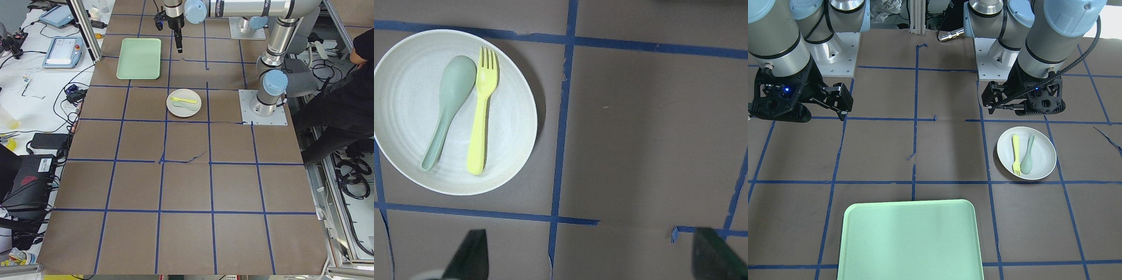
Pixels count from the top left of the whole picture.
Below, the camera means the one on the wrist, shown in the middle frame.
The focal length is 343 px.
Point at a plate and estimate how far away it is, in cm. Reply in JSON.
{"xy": [404, 154], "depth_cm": 42.5}
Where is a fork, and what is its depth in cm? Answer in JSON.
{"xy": [479, 110], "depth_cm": 40.9}
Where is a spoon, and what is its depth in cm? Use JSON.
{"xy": [445, 110], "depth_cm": 40.9}
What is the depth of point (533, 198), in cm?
46.2
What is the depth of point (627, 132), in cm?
42.5
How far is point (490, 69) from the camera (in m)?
0.390
